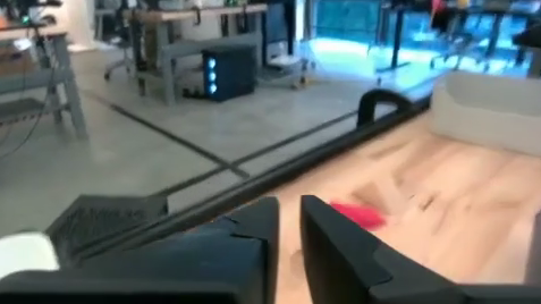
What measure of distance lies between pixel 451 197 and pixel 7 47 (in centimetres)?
313.2

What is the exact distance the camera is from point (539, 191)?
17.72 inches

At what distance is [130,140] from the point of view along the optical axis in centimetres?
275.9

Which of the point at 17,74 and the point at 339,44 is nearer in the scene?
the point at 17,74

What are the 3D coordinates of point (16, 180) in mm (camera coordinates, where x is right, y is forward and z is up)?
(-1574, 2187, -179)

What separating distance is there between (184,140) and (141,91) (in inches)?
56.58

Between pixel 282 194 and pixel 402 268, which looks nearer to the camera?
pixel 402 268

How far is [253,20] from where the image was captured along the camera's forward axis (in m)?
4.11

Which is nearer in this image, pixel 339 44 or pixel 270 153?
pixel 270 153

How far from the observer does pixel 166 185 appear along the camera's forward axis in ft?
6.97

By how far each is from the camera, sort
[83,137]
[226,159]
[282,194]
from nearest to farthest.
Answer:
[282,194], [226,159], [83,137]

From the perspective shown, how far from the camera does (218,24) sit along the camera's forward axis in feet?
13.15

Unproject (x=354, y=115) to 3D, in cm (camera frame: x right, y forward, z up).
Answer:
(70.5, 314.6, 31.3)

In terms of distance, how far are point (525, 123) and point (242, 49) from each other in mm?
3191

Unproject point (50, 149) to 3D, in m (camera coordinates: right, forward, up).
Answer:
(-1.623, 2.619, 0.021)

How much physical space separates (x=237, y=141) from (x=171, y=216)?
7.658ft

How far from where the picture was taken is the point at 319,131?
9.258 feet

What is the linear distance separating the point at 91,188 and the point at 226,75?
1.81 metres

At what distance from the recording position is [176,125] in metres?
3.02

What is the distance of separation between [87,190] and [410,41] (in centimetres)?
396.2

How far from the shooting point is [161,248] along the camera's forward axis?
0.06 meters

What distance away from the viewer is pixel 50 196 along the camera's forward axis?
2022mm

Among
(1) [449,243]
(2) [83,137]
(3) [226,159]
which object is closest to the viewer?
(1) [449,243]
